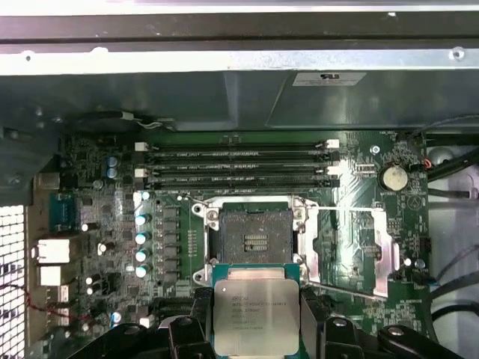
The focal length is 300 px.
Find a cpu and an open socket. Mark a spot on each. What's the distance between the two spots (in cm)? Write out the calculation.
Cpu: pixel (254, 316), depth ≈ 14.7 cm
Open socket: pixel (254, 235), depth ≈ 23.9 cm
Offset in the image plane ≈ 2.4 cm
Depth offset = 23.9 - 14.7 = 9.2 cm
Distance = √(offset in the image plane² + depth offset²) = √(2.4² + 9.2²) = 9.5 cm
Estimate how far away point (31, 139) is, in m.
0.173
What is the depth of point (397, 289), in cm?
24.2
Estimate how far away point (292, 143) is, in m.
0.240
